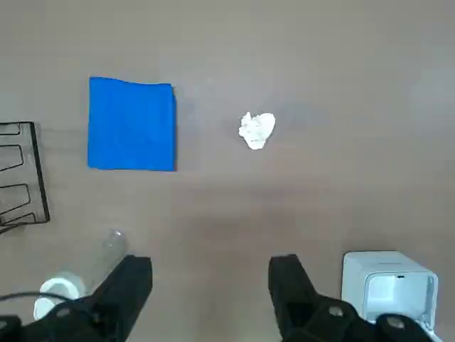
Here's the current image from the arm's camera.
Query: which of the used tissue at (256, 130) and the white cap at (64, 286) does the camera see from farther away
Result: the used tissue
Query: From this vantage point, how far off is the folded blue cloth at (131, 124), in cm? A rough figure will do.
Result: approx. 59 centimeters
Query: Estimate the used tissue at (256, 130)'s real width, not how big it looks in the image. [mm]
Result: approx. 73 millimeters
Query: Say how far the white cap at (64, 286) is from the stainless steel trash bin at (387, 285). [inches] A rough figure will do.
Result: approx. 27 inches
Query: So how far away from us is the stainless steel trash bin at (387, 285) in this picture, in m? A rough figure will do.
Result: approx. 0.66 meters
